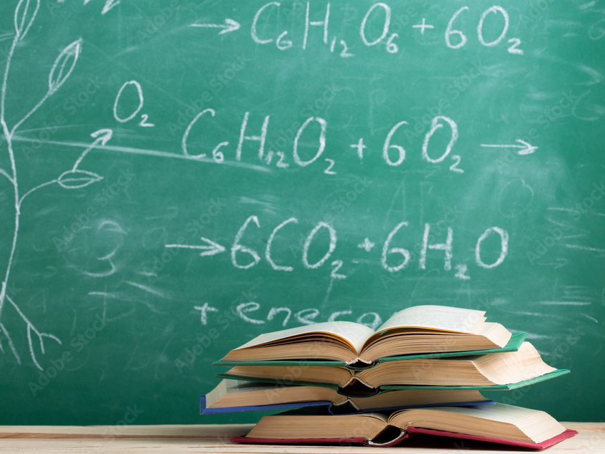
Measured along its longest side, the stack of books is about 304 millimetres.
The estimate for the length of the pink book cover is 283 millimetres.
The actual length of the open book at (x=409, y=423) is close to 274 millimetres.
